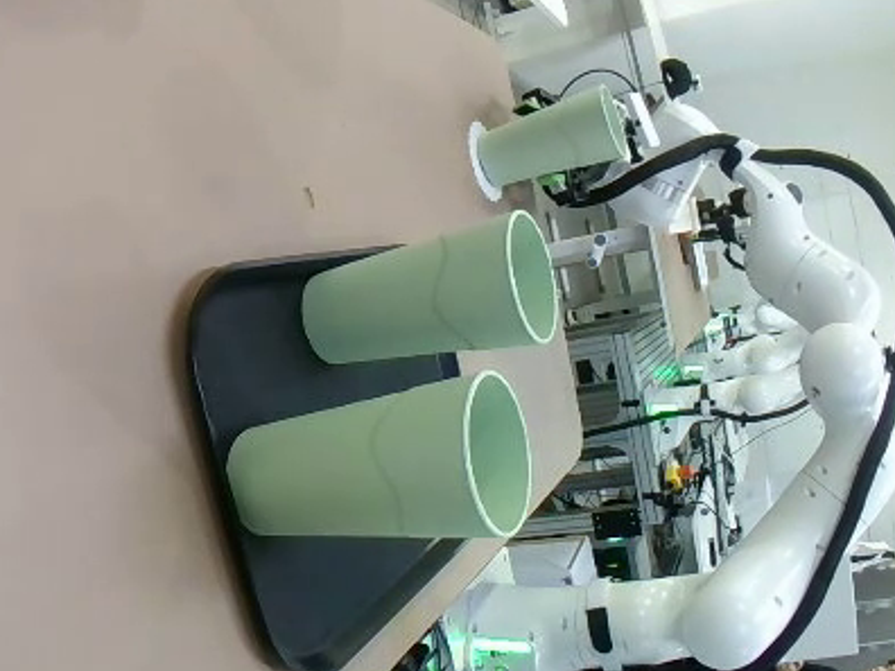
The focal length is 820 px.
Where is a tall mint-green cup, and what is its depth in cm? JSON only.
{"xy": [428, 462], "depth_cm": 39.3}
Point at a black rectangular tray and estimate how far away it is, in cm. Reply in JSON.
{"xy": [322, 593], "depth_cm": 53.1}
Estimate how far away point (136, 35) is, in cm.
40.7
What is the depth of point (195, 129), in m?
0.456
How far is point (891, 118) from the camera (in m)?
4.056
